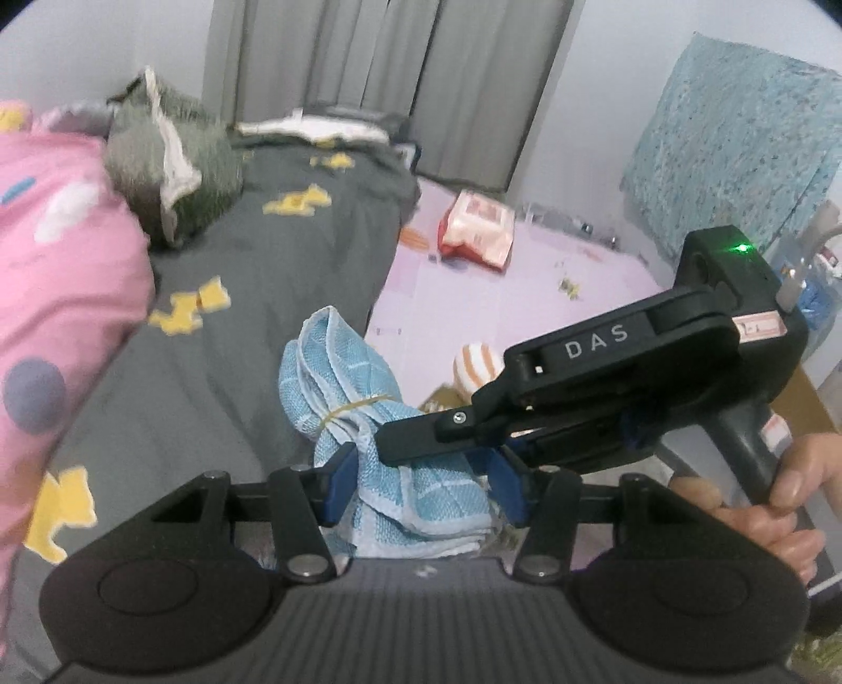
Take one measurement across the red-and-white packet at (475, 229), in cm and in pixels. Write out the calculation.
Real size ≈ 11.3 cm
Endpoints: (441, 220), (513, 239)
Size in pixels = √((513 - 441)² + (239 - 220)²) = 74 px
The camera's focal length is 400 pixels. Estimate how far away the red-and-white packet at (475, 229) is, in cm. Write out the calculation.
Depth = focal length · real size / size in pixels = 400 · 11.3 / 74 = 61.1 cm
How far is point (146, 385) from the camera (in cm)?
22.0
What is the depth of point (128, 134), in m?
0.395
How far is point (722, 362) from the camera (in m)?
0.103
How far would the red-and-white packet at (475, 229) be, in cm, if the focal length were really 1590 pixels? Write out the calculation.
Depth = focal length · real size / size in pixels = 1590 · 11.3 / 74 = 242.8 cm
